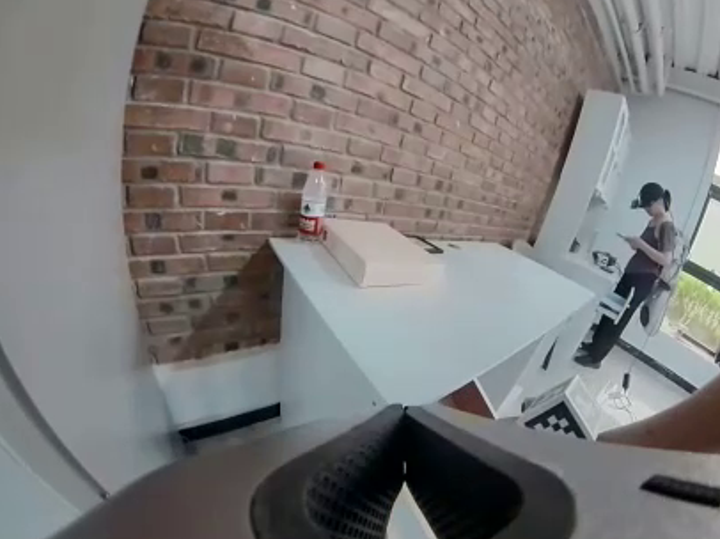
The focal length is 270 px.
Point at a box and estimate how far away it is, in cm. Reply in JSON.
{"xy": [376, 254], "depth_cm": 63.1}
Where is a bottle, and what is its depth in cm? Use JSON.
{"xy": [313, 211], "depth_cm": 68.3}
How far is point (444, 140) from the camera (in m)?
0.951
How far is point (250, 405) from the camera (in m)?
0.871
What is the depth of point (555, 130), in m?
1.475
